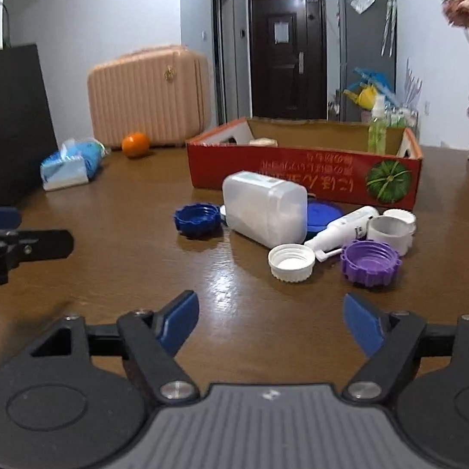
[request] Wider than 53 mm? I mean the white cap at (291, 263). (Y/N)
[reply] N
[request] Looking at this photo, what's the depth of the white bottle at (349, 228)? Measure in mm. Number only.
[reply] 313
